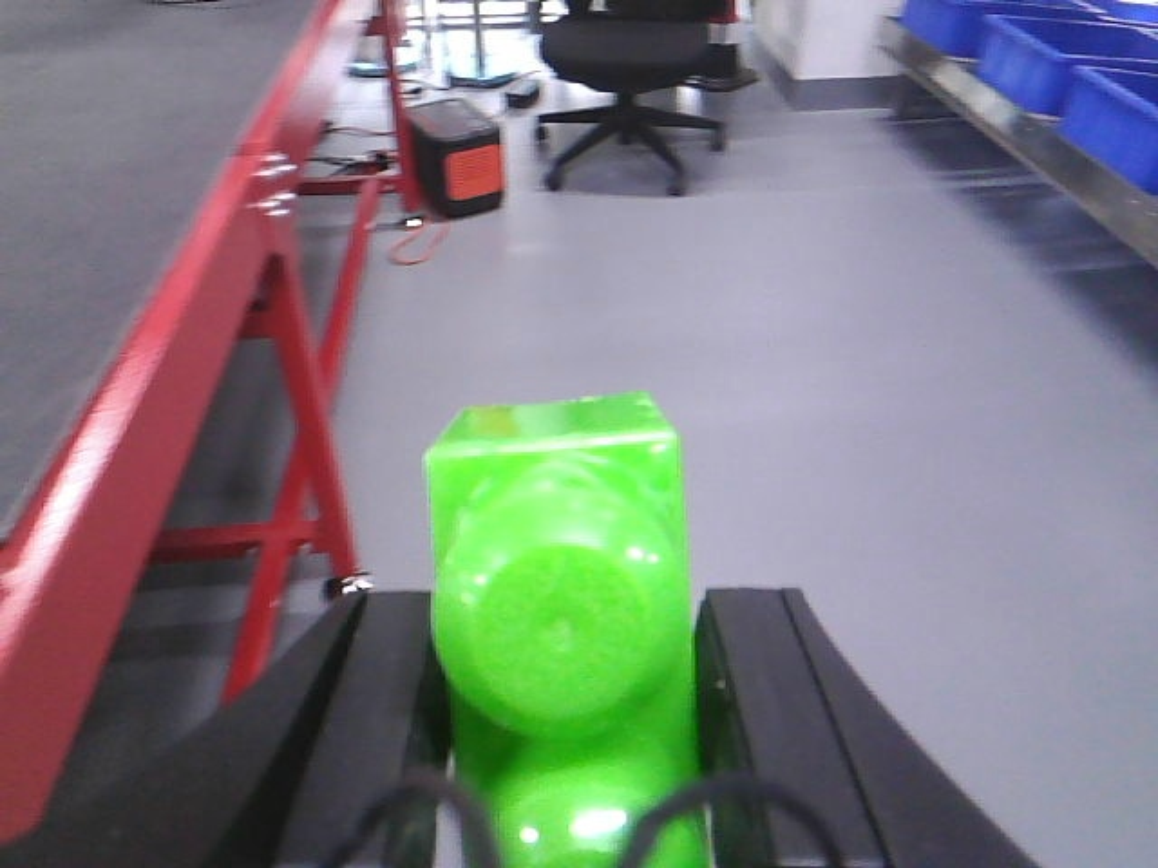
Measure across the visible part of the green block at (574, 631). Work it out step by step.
True size ~ 2.9 cm
Edges: (433, 640), (691, 625)
Size in the image = sqrt((691 - 433)**2 + (640 - 625)**2) = 258 px
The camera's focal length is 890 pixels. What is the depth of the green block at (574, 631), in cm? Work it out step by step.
Depth = focal length * true size / size in the image = 890 * 2.9 / 258 = 10.0 cm
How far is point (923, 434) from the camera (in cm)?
182.6
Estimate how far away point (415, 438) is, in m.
1.845
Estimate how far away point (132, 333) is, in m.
0.712
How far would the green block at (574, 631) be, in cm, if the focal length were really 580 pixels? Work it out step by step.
Depth = focal length * true size / size in the image = 580 * 2.9 / 258 = 6.5 cm
